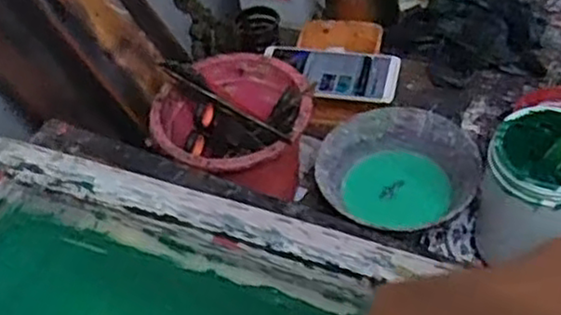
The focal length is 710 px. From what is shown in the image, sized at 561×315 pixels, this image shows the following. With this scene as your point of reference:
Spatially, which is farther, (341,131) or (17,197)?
(341,131)

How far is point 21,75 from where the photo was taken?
2.186 ft

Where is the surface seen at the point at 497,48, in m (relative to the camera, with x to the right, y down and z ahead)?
(0.261, -0.131, 0.855)

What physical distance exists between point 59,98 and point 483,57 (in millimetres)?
491

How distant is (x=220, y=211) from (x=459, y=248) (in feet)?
0.996

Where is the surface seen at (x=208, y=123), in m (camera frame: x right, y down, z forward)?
(-0.068, -0.033, 0.683)

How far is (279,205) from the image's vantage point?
0.564 meters

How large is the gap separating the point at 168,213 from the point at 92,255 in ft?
0.221

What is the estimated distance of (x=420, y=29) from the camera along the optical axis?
0.876 meters

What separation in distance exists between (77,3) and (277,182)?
27.1 centimetres

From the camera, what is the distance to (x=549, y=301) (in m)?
0.284

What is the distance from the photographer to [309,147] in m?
0.801

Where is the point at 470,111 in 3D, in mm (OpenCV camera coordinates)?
(218, -52, 818)

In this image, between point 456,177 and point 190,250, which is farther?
point 456,177

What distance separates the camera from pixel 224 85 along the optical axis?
2.454 ft

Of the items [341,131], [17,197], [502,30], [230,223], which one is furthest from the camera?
[502,30]

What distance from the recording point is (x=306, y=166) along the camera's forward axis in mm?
788

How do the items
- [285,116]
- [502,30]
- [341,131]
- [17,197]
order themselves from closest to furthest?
[17,197]
[285,116]
[341,131]
[502,30]

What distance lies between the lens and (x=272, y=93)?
73.9 cm

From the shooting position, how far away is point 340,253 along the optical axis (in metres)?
0.460

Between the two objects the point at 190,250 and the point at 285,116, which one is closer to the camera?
the point at 190,250

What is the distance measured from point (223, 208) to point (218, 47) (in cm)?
31.7

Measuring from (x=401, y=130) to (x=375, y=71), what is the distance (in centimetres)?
7.8
